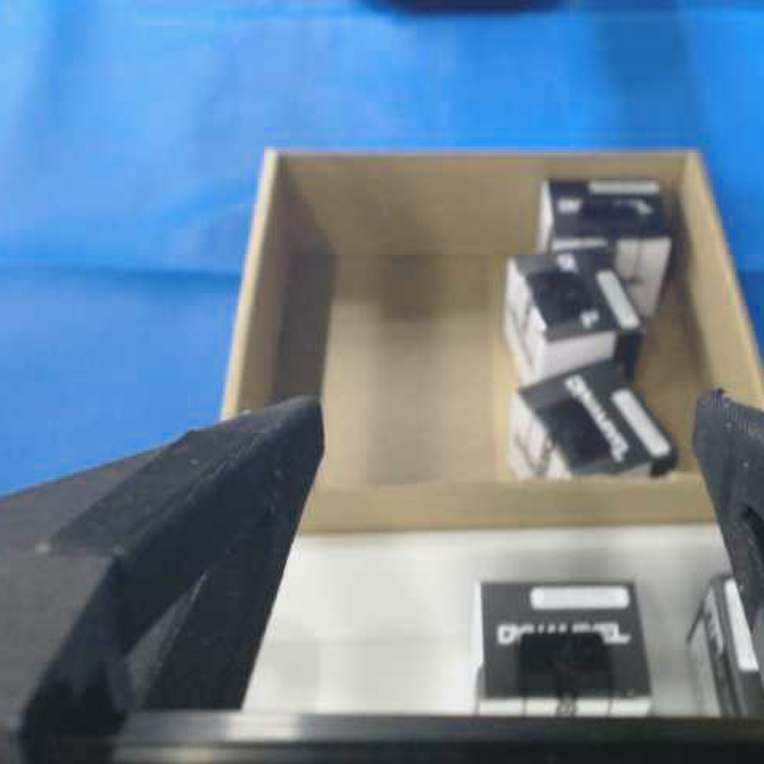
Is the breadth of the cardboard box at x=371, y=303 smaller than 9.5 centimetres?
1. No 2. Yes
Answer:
1
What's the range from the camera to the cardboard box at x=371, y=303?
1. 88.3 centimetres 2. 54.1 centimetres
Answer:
2
